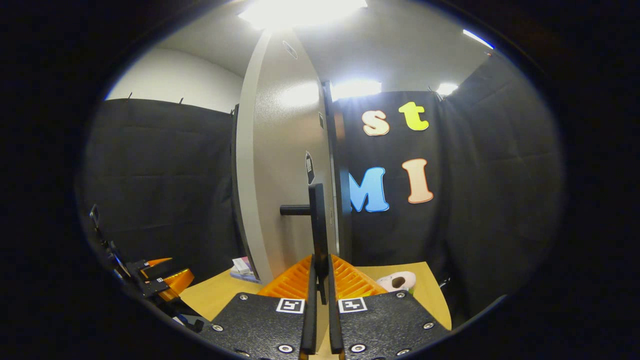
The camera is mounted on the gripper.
<question>Estimate how far the spot at pixel column 222, row 88 lies from the door handle @ column 318, row 224 in the physical scene.</question>
<answer>The vector from the door handle @ column 318, row 224 to the spot at pixel column 222, row 88 has a length of 98 inches.</answer>
<question>Can you tell how far the spot at pixel column 222, row 88 is from the camera?</question>
<answer>The range from the camera to the spot at pixel column 222, row 88 is 60 inches.</answer>
<question>From the camera's point of view, which is nearer: the spot at pixel column 411, row 98 or the door handle @ column 318, row 224?</question>
<answer>Measured from the camera, the closer of the spot at pixel column 411, row 98 and the door handle @ column 318, row 224 is the door handle @ column 318, row 224.</answer>
<question>What's the range from the camera to the spot at pixel column 261, row 70?</question>
<answer>Along the camera's viewing axis, the spot at pixel column 261, row 70 is 4 inches out.</answer>
<question>how far away is the spot at pixel column 363, row 148 from the camera in this shot</question>
<answer>From the lens, the spot at pixel column 363, row 148 is about 39 inches away.</answer>
